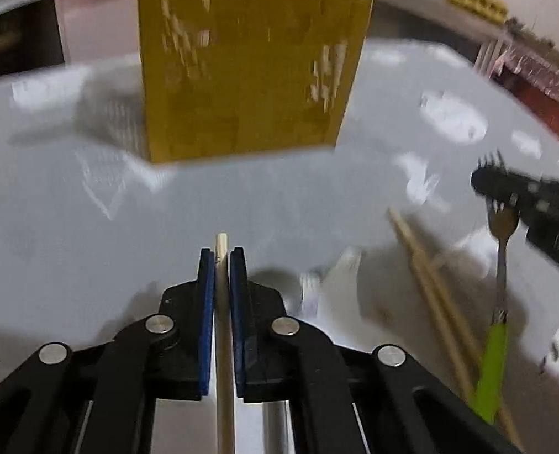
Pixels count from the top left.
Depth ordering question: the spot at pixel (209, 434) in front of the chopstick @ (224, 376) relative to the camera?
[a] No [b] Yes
[a] No
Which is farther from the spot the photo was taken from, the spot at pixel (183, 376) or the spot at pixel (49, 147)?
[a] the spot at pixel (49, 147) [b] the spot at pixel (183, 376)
[a] the spot at pixel (49, 147)
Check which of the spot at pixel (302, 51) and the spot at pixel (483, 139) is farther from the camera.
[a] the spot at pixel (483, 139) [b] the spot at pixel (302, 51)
[a] the spot at pixel (483, 139)
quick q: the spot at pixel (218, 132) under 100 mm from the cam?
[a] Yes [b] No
[b] No
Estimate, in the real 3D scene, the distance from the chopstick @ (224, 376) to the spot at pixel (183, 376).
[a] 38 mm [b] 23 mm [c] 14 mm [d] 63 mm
[a] 38 mm
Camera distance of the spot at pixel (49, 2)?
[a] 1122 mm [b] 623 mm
[b] 623 mm
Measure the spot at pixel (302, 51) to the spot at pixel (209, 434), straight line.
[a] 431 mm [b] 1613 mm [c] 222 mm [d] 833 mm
[c] 222 mm
